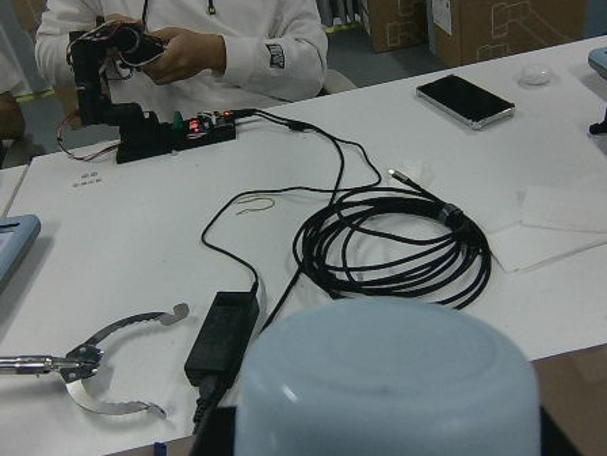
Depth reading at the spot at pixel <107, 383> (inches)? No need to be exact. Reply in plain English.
The depth is 26 inches.
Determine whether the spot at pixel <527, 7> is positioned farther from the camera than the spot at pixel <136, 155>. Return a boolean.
True
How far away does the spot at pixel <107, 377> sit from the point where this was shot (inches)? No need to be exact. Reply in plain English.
26 inches from the camera.
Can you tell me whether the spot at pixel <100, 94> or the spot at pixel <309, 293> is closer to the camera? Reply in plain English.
The spot at pixel <309, 293>, I think.
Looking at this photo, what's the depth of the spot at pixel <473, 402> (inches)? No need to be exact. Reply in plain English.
Roughly 4 inches from the viewpoint.
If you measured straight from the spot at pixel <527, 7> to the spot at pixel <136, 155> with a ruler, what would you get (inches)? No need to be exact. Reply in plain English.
79 inches
